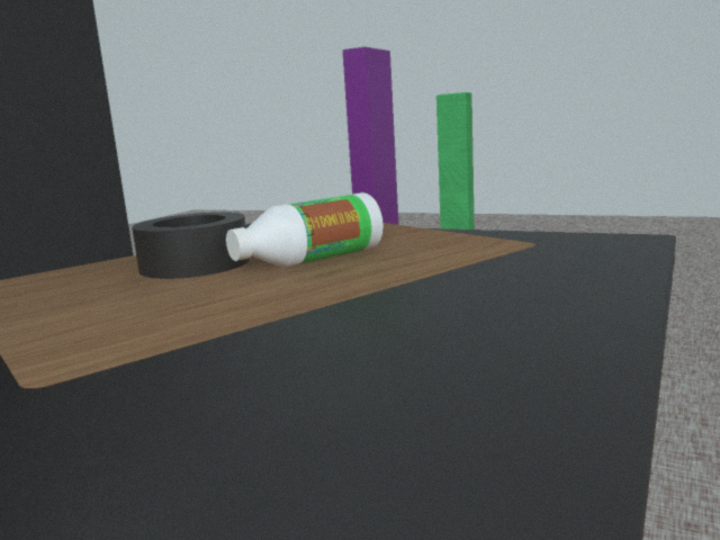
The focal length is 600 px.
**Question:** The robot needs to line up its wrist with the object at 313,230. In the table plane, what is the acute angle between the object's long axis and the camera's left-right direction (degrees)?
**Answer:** 36

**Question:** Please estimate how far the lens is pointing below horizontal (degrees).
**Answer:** 14

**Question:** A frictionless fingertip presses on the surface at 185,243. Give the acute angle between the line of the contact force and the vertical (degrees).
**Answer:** 90

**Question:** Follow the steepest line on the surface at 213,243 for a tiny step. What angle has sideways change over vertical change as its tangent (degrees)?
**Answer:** 0

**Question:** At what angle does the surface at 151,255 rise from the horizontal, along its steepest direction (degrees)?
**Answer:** 90

